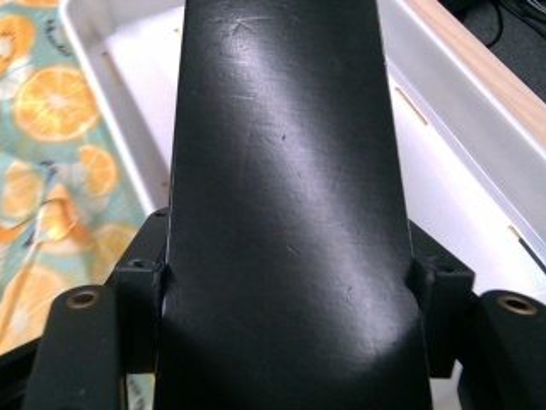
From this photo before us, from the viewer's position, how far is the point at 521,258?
0.229 m

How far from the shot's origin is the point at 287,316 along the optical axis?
2.86 inches

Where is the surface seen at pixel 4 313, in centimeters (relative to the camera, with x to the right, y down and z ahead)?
(-12.2, 4.9, 15.7)

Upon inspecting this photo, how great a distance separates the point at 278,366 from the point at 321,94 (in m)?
0.060

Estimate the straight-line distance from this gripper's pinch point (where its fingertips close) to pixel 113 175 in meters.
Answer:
0.127

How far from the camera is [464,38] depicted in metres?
0.294

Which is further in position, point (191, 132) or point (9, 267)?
point (9, 267)

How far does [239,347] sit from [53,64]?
0.740ft

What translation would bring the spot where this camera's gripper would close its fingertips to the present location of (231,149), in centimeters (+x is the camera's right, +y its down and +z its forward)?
(-0.8, -1.9, -3.1)

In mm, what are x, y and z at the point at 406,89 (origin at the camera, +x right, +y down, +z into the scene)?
(93, -81, 270)

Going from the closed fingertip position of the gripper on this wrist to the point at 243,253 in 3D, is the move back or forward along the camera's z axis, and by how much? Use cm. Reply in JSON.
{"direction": "back", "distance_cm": 3.7}

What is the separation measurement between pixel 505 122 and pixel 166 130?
0.203 m

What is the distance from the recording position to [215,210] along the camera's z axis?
0.078m

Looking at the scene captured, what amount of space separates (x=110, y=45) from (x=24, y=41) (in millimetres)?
56

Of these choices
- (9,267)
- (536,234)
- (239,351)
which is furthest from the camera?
(536,234)

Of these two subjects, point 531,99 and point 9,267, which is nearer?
point 9,267

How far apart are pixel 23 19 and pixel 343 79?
243mm

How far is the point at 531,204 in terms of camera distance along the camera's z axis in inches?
9.14

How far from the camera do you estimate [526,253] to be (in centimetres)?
23.0

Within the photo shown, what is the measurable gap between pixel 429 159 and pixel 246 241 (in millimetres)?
205

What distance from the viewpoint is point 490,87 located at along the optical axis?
278 mm

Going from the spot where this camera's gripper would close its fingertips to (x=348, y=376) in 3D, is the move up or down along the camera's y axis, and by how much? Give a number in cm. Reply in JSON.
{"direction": "down", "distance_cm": 2.6}

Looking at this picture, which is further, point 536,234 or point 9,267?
point 536,234

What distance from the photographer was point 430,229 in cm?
23.0

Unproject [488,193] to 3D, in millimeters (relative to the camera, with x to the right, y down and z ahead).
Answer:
(134, -7, 244)

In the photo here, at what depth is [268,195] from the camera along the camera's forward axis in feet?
0.262

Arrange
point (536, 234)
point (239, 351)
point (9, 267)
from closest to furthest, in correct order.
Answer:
point (239, 351) < point (9, 267) < point (536, 234)
